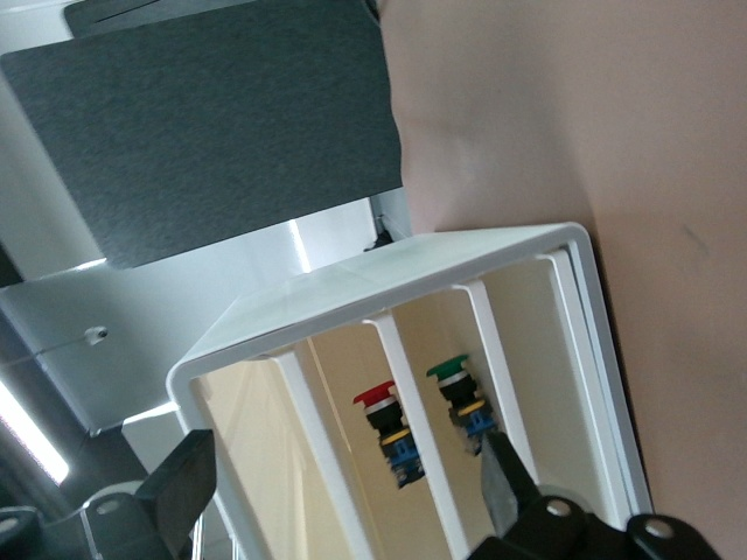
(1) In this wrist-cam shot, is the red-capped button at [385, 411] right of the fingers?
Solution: Yes
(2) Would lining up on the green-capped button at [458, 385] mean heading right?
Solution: Yes
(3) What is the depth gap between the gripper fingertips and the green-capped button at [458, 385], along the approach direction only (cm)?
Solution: 20.8cm
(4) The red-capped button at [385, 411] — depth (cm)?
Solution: 35.8cm
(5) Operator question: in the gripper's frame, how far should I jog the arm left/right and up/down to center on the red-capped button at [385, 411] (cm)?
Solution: Right: 1.7cm, down: 5.5cm
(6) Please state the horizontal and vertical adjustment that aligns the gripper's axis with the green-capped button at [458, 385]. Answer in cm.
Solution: Right: 7.7cm, down: 4.0cm
